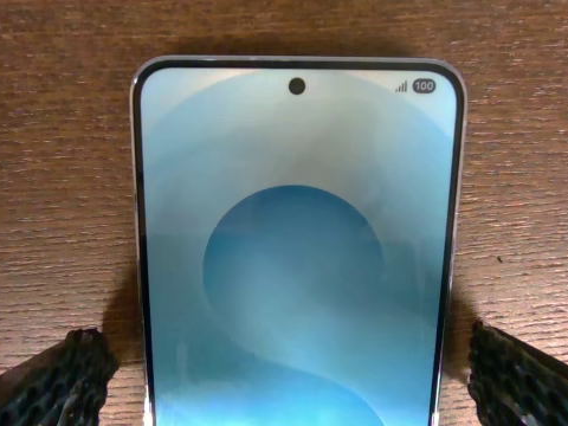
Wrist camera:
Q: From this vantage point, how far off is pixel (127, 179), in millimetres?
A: About 95 mm from the camera.
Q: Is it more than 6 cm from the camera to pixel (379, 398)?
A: Yes
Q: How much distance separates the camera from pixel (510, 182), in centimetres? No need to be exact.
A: The depth is 9 cm.
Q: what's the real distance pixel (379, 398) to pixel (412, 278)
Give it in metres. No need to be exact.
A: They're about 0.03 m apart.
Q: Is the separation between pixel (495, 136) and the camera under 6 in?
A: Yes
